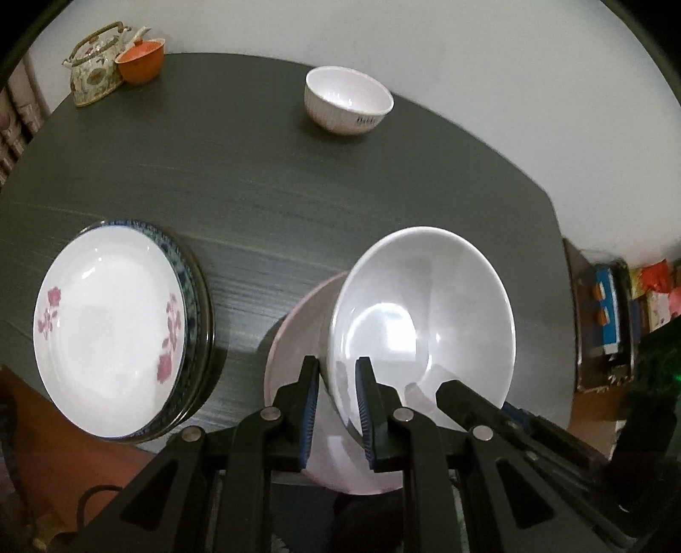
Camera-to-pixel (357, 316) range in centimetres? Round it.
The camera is 15cm from pixel (357, 316).
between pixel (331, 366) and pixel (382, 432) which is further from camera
pixel (331, 366)
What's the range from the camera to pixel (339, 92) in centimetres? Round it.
Close to 28cm.
